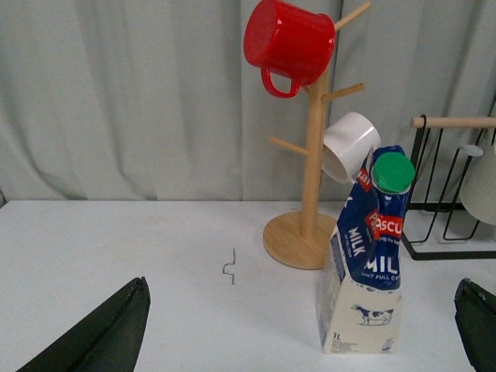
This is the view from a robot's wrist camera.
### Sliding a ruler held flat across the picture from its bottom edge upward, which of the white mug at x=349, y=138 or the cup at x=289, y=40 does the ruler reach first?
the white mug

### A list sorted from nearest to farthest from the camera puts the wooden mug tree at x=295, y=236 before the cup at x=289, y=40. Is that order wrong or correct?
wrong

